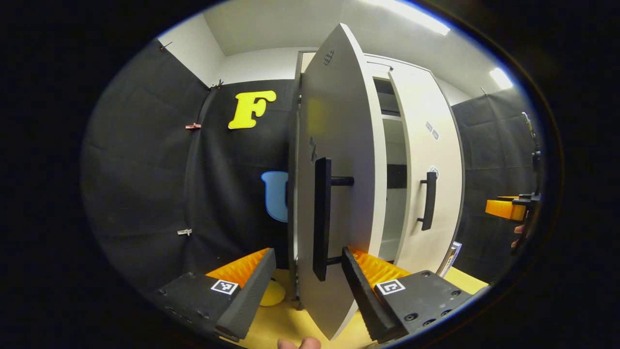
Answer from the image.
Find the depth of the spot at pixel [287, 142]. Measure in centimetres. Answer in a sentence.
The spot at pixel [287, 142] sits 84.6 centimetres from the camera.
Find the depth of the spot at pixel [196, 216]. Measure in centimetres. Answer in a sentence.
The spot at pixel [196, 216] sits 72.9 centimetres from the camera.
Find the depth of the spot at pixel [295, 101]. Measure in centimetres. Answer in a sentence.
The spot at pixel [295, 101] sits 36.4 centimetres from the camera.
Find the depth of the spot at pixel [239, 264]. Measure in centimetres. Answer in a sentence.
The spot at pixel [239, 264] sits 9.8 centimetres from the camera.
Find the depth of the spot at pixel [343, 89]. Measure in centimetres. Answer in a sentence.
The spot at pixel [343, 89] sits 17.2 centimetres from the camera.
